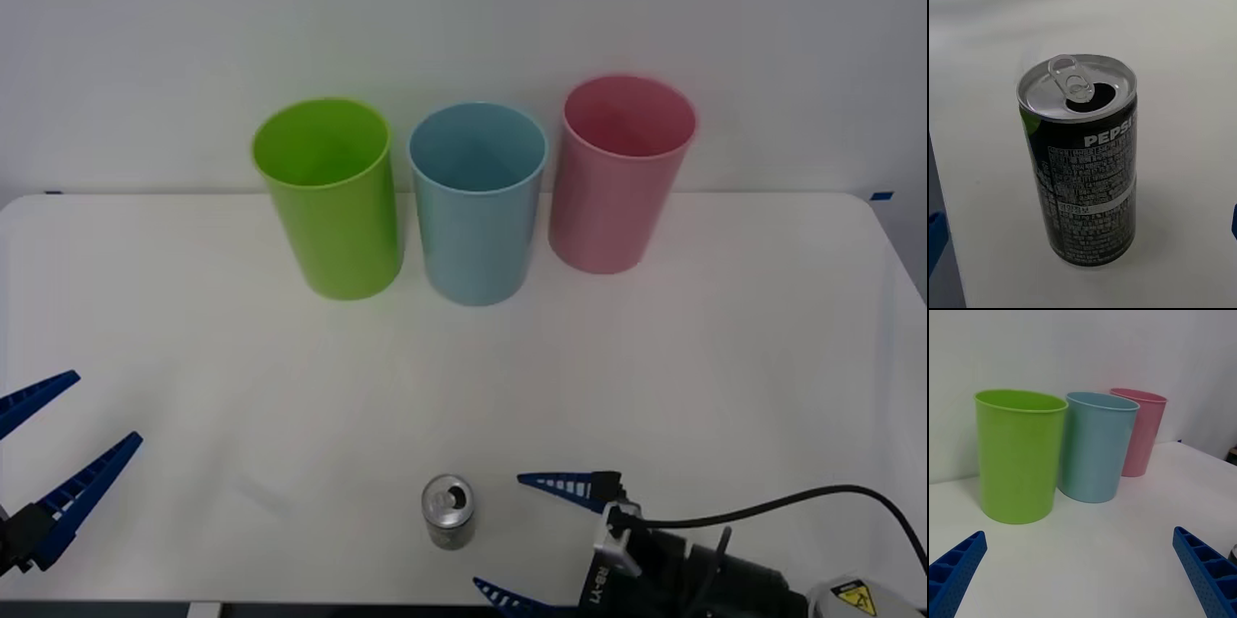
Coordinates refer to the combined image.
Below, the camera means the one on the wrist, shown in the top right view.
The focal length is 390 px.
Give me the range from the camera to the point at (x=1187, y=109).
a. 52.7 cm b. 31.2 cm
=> b
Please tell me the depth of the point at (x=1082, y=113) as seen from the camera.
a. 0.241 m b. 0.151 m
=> b
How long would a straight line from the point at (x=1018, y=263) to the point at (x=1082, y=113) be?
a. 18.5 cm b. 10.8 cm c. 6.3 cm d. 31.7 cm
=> b
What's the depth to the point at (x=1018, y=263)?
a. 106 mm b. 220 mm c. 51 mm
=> b
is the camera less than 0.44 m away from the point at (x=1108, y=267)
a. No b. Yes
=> b
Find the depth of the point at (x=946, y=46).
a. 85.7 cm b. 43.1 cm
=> b
